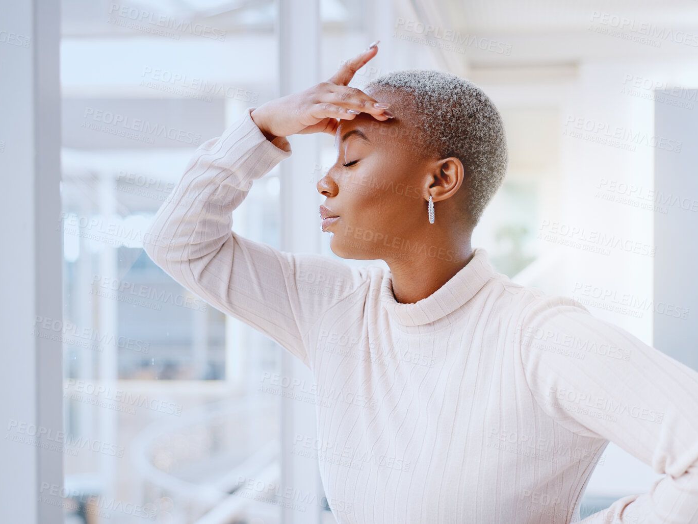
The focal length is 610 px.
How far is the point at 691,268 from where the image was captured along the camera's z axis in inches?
129

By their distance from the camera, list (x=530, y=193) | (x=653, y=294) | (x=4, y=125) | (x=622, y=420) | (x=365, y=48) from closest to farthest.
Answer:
(x=622, y=420) → (x=4, y=125) → (x=365, y=48) → (x=653, y=294) → (x=530, y=193)

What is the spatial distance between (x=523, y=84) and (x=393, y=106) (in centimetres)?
346

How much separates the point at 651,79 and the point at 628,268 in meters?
1.14

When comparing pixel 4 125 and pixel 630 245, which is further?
pixel 630 245

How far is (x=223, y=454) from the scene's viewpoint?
1900 mm

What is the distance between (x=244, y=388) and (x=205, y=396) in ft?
0.85

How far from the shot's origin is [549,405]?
0.75 m

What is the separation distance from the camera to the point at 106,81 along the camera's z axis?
1.21m

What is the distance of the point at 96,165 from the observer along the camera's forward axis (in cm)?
123

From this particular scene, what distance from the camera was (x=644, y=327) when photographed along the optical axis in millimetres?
3464

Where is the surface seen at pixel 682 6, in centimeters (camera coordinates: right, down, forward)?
(189, -145, 330)

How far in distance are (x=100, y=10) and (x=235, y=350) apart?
1.18 meters

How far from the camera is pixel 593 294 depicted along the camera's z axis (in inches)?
142

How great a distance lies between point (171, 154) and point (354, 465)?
96 centimetres

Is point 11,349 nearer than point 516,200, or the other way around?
point 11,349

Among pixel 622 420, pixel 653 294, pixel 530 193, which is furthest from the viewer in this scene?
pixel 530 193

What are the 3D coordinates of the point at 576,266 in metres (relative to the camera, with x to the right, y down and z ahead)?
(1.42, 0.03, 3.68)

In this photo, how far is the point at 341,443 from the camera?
3.01ft

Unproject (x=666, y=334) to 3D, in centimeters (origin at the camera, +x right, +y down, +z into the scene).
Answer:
(182, 42, 335)

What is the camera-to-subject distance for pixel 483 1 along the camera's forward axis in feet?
11.2

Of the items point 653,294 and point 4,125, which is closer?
point 4,125

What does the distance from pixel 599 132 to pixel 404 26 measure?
5.11ft
